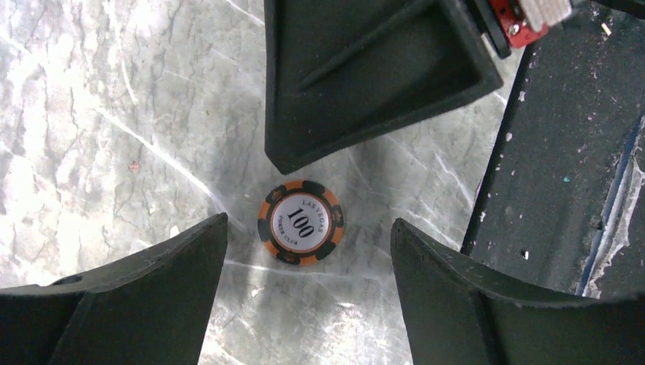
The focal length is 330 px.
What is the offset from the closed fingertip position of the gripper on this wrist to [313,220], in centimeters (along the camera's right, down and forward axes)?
(0.2, 0.0, 0.6)

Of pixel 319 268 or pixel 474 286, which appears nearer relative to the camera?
pixel 474 286

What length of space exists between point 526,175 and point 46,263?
23.2cm

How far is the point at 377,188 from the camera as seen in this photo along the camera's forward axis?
0.518 feet

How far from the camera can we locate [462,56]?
0.241ft

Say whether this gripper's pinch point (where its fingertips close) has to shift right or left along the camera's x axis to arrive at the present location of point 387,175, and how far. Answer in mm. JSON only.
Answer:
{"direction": "right", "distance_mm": 38}

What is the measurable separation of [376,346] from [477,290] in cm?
10.7

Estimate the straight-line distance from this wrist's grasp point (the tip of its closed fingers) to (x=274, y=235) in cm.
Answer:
1.8

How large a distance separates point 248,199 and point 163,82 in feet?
0.217

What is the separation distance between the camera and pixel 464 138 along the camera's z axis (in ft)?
0.524

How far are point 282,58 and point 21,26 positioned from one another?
0.449 ft

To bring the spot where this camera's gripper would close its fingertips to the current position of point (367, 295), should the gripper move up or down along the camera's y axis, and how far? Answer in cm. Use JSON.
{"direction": "down", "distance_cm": 3.7}

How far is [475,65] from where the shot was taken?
70 mm

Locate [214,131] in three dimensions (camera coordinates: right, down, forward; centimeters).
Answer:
(-5.0, -2.4, 15.2)

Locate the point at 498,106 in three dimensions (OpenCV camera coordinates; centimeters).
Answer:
(8.7, -3.8, 16.0)

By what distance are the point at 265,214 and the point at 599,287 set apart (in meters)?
0.170

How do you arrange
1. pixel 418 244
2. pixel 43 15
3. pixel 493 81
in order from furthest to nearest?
1. pixel 43 15
2. pixel 418 244
3. pixel 493 81

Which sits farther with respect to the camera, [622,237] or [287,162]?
[622,237]

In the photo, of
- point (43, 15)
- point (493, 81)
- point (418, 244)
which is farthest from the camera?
point (43, 15)

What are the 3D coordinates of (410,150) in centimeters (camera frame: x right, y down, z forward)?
(4.3, -1.7, 15.8)

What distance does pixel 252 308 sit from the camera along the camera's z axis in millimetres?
156

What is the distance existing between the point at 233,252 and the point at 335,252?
0.048m

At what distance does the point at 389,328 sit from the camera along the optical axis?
0.161 metres

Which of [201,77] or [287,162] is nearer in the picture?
[287,162]

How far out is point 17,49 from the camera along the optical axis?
0.145 meters

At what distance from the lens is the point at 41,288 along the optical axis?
0.215 feet

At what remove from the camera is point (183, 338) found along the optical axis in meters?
0.102
